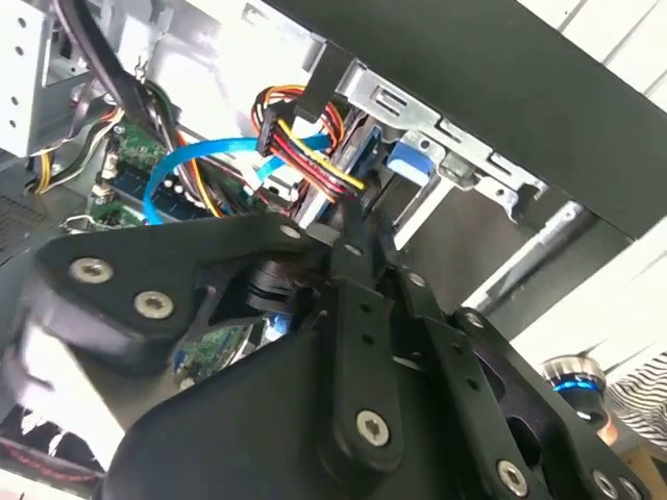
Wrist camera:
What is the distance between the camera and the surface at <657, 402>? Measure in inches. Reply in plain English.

Looking through the camera, the surface at <657, 402> is about 26.5 in away.

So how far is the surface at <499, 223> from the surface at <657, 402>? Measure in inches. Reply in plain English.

As the crow flies, the surface at <499, 223> to the surface at <657, 402> is 27.3 in.

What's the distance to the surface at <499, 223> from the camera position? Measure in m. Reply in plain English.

The depth of the surface at <499, 223> is 0.217 m.

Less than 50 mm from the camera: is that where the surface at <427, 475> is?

nope

